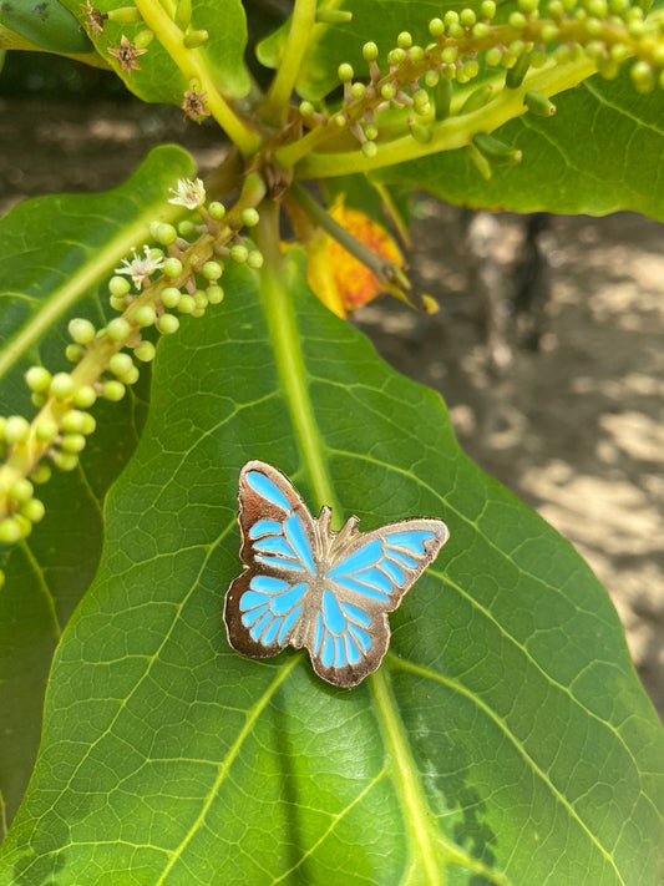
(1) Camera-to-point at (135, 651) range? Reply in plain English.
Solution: Close to 7.4in.
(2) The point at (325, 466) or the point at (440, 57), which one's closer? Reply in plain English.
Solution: Should be the point at (440, 57).
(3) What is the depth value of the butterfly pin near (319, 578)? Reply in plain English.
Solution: 7.0in or so.
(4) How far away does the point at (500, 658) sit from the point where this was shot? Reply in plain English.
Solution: Roughly 7.8in from the viewpoint.
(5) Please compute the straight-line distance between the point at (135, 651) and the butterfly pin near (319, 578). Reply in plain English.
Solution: My estimate is 1.2in.
